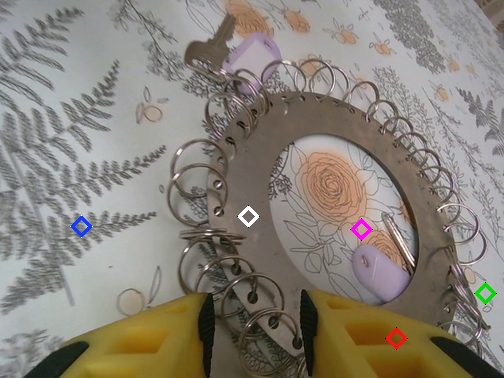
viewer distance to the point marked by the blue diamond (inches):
4
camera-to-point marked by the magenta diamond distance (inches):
6
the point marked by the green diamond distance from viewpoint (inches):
7
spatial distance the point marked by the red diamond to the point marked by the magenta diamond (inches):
3
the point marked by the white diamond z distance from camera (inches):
5
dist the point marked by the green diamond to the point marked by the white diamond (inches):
6
